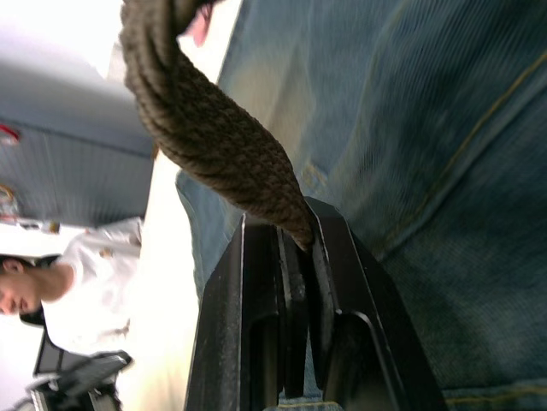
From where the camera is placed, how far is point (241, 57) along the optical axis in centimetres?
32.3

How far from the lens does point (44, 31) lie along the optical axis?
84.0cm

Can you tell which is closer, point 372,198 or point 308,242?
point 308,242

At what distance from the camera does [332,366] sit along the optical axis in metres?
0.06

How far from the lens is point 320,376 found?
0.07 m

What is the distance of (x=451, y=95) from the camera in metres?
0.09

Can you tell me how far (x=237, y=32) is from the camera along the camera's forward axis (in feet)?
1.11

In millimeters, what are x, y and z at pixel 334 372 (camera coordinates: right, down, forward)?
(11, 32, 62)

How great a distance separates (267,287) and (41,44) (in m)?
1.11

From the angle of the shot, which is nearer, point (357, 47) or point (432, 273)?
point (432, 273)

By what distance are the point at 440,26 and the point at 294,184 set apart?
62mm

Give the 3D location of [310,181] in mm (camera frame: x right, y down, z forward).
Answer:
(18, -10, 157)

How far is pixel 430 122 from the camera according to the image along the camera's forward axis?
0.09 m

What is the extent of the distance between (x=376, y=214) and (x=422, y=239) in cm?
1.7

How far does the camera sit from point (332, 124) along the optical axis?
14.5cm

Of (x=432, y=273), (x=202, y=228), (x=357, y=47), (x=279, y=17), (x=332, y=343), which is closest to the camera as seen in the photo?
(x=332, y=343)

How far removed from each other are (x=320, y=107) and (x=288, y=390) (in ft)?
0.42

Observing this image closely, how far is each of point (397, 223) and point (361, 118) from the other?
4.0 centimetres

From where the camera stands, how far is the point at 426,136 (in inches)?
3.52

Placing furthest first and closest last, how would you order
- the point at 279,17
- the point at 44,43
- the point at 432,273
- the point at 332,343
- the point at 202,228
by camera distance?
the point at 44,43 → the point at 202,228 → the point at 279,17 → the point at 432,273 → the point at 332,343

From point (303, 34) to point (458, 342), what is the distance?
17.3cm

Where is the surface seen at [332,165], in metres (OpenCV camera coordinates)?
(0.024, -0.015, 0.137)

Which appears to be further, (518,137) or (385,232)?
(385,232)
